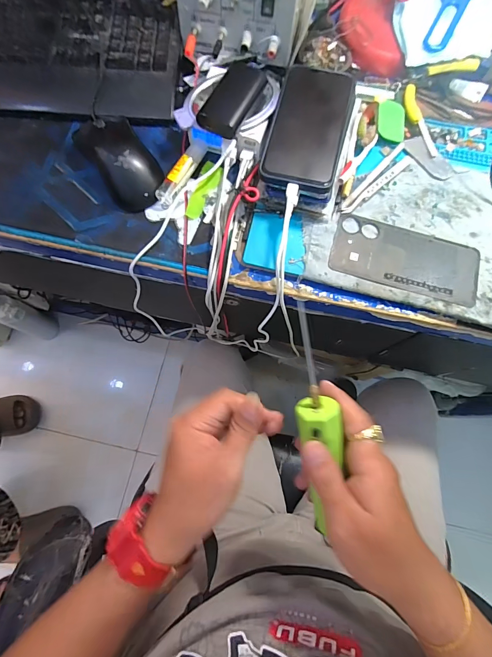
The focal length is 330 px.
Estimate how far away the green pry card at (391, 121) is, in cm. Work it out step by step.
Edge pixels: (391, 99), (390, 142)
Actual size parallel to the image plane ≈ 5.2 cm
Size in the image = √((391 - 390)² + (142 - 99)²) = 43 px
Depth = focal length × actual size / size in the image = 330 × 5.2 / 43 = 39.9 cm
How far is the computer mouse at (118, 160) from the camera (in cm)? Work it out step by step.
Edge pixels: (87, 121), (151, 206)
Actual size parallel to the image plane ≈ 12.1 cm
Size in the image = √((151 - 87)² + (206 - 121)²) = 106 px
Depth = focal length × actual size / size in the image = 330 × 12.1 / 106 = 37.7 cm
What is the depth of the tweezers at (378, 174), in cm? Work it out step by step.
Edge pixels: (340, 210), (404, 147)
Actual size parallel to the image plane ≈ 10.8 cm
Size in the image = √((404 - 340)² + (210 - 147)²) = 90 px
Depth = focal length × actual size / size in the image = 330 × 10.8 / 90 = 39.6 cm
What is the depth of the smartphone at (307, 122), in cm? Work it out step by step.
Edge pixels: (316, 69), (285, 187)
Actual size parallel to the image plane ≈ 13.4 cm
Size in the image = √((316 - 285)² + (187 - 69)²) = 122 px
Depth = focal length × actual size / size in the image = 330 × 13.4 / 122 = 36.2 cm
